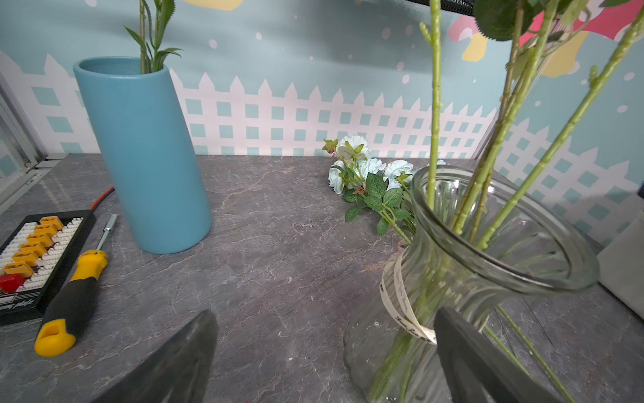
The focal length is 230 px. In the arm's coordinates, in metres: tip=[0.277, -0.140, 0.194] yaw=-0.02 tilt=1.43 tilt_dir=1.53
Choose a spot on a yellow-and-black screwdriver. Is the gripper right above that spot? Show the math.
Yellow-and-black screwdriver: pixel (72, 305)
Spot straight below the gripper: below the image
Offset right in the image ≈ -0.232 m
Offset up in the image ≈ 0.075 m
Image right, in the arm's axes = (cos(yaw), sin(yaw)) = (cos(-0.02), sin(-0.02)) = (1.000, -0.020)
Image up, in the arm's axes = (-sin(yaw), cos(yaw)) = (0.020, 1.000)
Move = offset right × image right + offset up × image up = -0.232 × (1.000, -0.020) + 0.075 × (0.020, 1.000) = (-0.231, 0.080) m
Target = tip + move = (0.277, -0.140) + (-0.231, 0.080) = (0.046, -0.060) m
Length of the move = √((-0.231)² + 0.080²) = 0.244 m
Lined up (within 0.02 m)? 0.244 ≥ 0.02, so no
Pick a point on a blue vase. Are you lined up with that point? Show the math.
Blue vase: pixel (130, 101)
Spot straight below the gripper: below the image
Offset right in the image ≈ -0.181 m
Offset up in the image ≈ 0.164 m
Image right, in the arm's axes = (cos(yaw), sin(yaw)) = (cos(-0.02), sin(-0.02)) = (1.000, -0.020)
Image up, in the arm's axes = (-sin(yaw), cos(yaw)) = (0.020, 1.000)
Move = offset right × image right + offset up × image up = -0.181 × (1.000, -0.020) + 0.164 × (0.020, 1.000) = (-0.178, 0.168) m
Target = tip + move = (0.277, -0.140) + (-0.178, 0.168) = (0.099, 0.028) m
Length of the move = √((-0.178)² + 0.168²) = 0.245 m
Lined up (within 0.02 m)? 0.245 ≥ 0.02, so no
